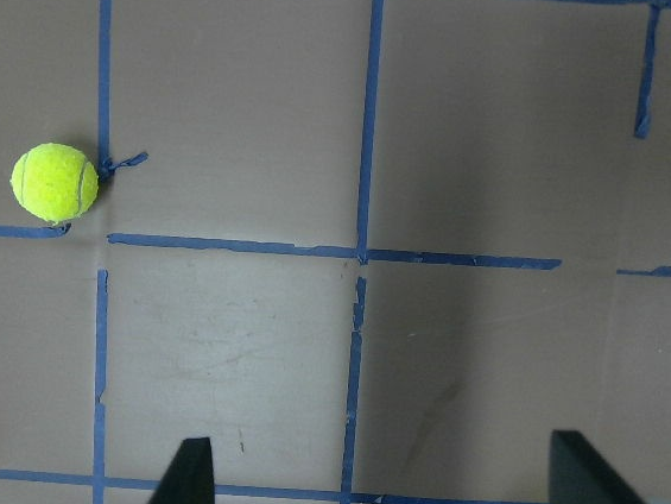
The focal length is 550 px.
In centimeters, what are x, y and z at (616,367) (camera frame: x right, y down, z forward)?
(26.6, 11.0, 52.0)

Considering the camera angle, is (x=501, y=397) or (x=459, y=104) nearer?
(x=459, y=104)

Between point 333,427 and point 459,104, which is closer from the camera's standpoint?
point 459,104

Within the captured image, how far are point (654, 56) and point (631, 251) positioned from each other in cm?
17.5

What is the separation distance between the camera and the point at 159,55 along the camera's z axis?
1.601 ft

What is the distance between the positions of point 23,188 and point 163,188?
112 millimetres

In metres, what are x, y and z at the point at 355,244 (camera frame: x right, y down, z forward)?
(0.019, -0.007, 0.508)

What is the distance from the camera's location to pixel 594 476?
0.121 m

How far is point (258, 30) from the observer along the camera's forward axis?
485mm

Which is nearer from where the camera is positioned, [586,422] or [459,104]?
[459,104]

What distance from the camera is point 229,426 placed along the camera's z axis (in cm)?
53.0

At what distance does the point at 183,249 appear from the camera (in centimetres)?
51.0

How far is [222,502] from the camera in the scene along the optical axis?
0.540 m

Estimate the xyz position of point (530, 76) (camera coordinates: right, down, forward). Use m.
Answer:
(0.174, -0.156, 0.488)

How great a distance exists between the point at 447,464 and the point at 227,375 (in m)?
0.229

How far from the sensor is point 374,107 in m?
0.492

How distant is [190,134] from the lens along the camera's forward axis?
49.7 centimetres

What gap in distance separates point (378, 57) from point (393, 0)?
0.050 metres

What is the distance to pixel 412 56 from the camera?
48.7cm

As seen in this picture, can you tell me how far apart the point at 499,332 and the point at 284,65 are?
31.4 cm

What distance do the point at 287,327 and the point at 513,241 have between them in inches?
8.82
